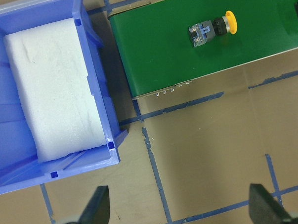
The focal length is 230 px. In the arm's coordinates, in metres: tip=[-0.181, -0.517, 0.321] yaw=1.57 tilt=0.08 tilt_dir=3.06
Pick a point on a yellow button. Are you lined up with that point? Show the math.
Yellow button: pixel (213, 27)
Going straight down, the gripper lands at: (164, 130)
Error right in the picture: about 0.089 m
Error up in the picture: about 0.192 m
Picture right, in the arm's axes = (cos(yaw), sin(yaw)) = (cos(1.57), sin(1.57)) = (0.001, 1.000)
Picture up, in the arm's axes = (-sin(yaw), cos(yaw)) = (-1.000, 0.001)
Move = error right * picture right + error up * picture up = 0.089 * (0.001, 1.000) + 0.192 * (-1.000, 0.001) = (-0.192, 0.089) m
Goal = tip + move = (-0.181, -0.517) + (-0.192, 0.089) = (-0.373, -0.428) m
Length of the move = sqrt((-0.192)^2 + 0.089^2) = 0.212 m
Lined up (within 0.02 m)? 0.212 >= 0.02, so no
